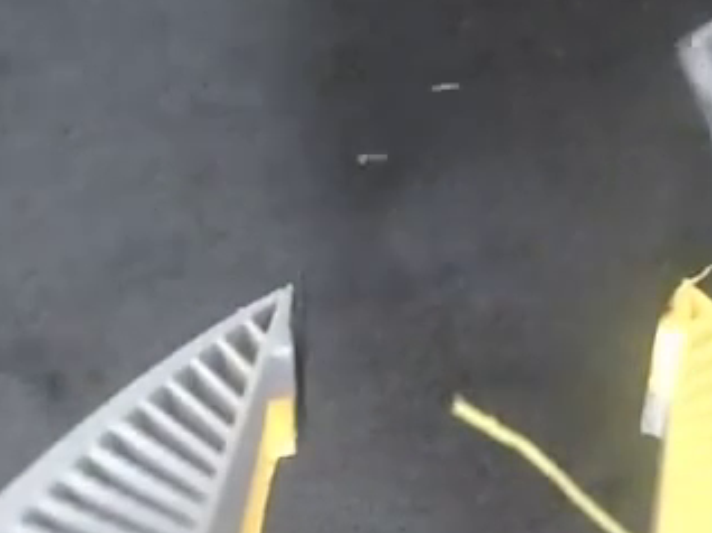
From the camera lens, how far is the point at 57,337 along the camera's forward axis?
15.1cm

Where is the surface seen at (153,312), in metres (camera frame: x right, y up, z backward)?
(-0.029, -0.006, -0.148)

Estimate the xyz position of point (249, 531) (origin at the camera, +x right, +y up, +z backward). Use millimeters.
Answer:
(-11, -27, -109)

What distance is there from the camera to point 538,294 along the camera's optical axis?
144 millimetres

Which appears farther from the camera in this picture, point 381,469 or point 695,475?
point 381,469

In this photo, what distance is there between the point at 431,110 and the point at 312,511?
0.231 feet

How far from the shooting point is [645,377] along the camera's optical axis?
0.150m

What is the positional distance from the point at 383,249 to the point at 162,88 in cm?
3.7

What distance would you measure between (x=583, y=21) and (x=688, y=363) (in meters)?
0.043

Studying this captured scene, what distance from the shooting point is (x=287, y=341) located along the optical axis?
0.399 ft

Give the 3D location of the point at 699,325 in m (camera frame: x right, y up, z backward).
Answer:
(0.042, -0.007, -0.122)

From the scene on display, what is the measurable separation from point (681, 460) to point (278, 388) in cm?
4.5

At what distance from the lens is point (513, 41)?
12.5cm

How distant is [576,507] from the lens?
0.536ft

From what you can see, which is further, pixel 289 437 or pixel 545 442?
pixel 545 442

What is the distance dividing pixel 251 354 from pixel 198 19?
42mm

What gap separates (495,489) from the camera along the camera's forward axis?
0.162 m

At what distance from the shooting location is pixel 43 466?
101mm

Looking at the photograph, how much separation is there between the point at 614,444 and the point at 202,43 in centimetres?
8.6

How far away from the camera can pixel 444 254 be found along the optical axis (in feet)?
0.462
